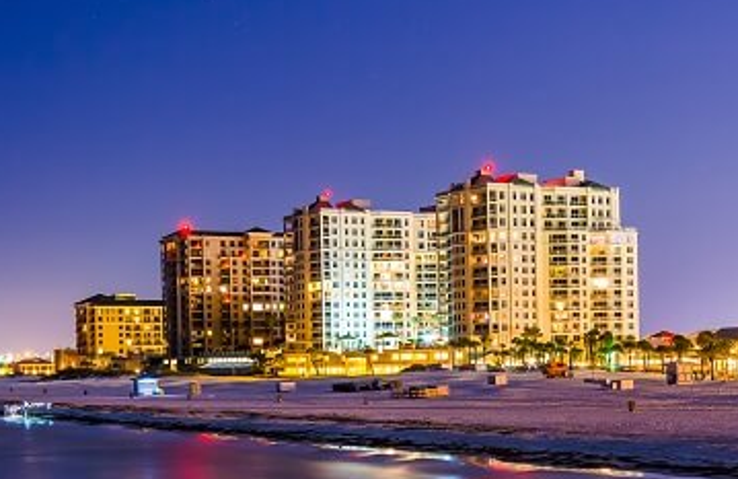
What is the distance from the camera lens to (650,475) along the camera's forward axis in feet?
105

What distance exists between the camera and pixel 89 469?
133 ft

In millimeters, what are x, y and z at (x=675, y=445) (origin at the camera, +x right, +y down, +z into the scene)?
(9376, 6315, 41029)

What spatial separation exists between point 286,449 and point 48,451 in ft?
29.7

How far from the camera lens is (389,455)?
42495 millimetres

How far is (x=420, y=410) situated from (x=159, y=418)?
46.5ft

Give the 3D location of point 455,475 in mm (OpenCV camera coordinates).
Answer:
(2142, 5899, 33820)

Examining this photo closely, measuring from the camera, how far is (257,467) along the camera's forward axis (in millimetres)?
39146

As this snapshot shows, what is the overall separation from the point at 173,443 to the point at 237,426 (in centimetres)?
1038

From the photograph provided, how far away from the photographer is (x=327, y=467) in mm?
38346

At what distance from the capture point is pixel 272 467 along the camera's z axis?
3894cm

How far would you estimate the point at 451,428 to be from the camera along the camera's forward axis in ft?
182

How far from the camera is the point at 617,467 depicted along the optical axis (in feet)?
115

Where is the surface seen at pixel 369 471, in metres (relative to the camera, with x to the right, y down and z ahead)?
(0.00, 6.19, 36.33)

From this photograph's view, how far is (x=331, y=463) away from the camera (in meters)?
39.9
